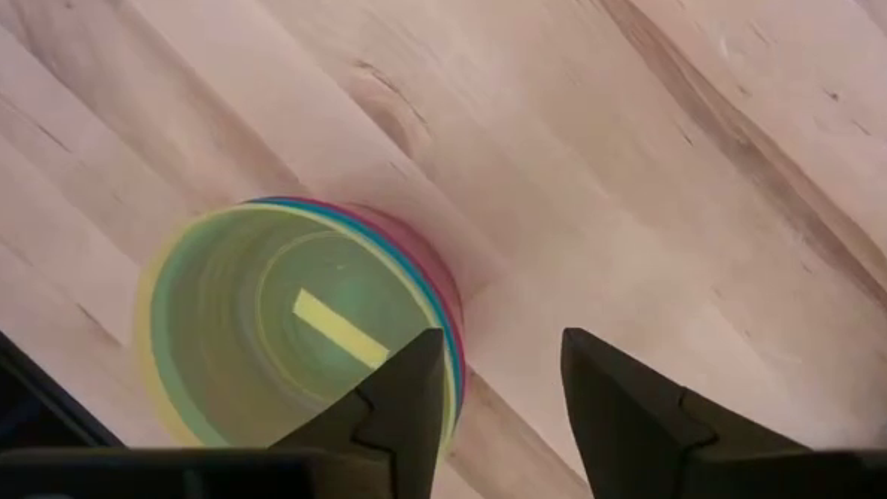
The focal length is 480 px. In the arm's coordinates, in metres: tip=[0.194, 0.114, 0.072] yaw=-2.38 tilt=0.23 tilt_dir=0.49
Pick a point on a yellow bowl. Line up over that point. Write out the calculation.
Yellow bowl: at (275, 343)
Going straight down, the gripper lands at: (539, 247)
Offset right in the image ~ -0.109 m
Offset up in the image ~ -0.044 m
Image right, in the arm's axes = (cos(yaw), sin(yaw)) = (cos(-2.38), sin(-2.38)) = (-0.724, -0.690)
Image up, in the arm's axes = (-sin(yaw), cos(yaw)) = (0.690, -0.724)
Move = offset right * image right + offset up * image up = -0.109 * (-0.724, -0.690) + (-0.044) * (0.690, -0.724) = (0.049, 0.107) m
Goal = tip + move = (0.194, 0.114) + (0.049, 0.107) = (0.243, 0.221) m
Length of the move = sqrt(0.049**2 + 0.107**2) = 0.118 m
Already lined up (within 0.02 m)? 0.118 >= 0.02, so no
